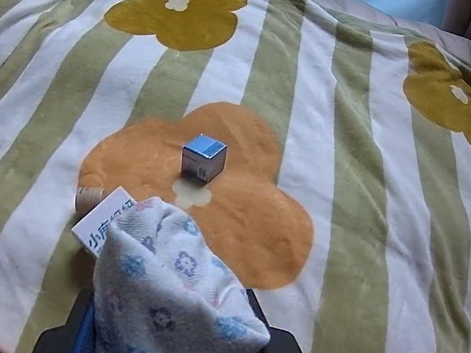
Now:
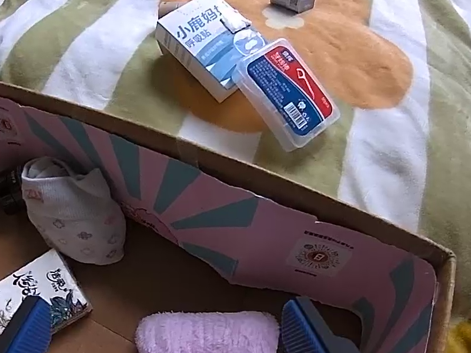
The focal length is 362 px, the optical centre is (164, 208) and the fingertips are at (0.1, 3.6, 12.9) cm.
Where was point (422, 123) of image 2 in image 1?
[313, 300]
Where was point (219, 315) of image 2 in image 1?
out of view
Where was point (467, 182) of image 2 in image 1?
out of view
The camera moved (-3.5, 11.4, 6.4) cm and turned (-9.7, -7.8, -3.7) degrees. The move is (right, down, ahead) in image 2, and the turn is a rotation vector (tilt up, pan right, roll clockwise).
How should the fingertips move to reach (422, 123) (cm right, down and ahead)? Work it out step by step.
In image 1: (313, 300)
Lens distortion: too large to triangulate
Depth by eye ~ 23.6 cm
Right of the camera ~ 21.2 cm
Down from the camera ~ -7.0 cm
Offset = (right, down, depth) - fingertips = (21.2, -7.0, 23.6) - (0.1, 3.6, 12.9) = (21.1, -10.6, 10.7) cm
Is that point where the fingertips would close? no
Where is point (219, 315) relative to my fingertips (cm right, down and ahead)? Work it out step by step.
In image 1: out of view, so can't triangulate
Depth by eye ~ 18.9 cm
Right of the camera ~ 3.0 cm
Down from the camera ~ 5.8 cm
Offset = (right, down, depth) - fingertips = (3.0, 5.8, 18.9) - (0.1, 3.6, 12.9) = (2.9, 2.2, 6.0) cm
Is that point where the fingertips would close? no
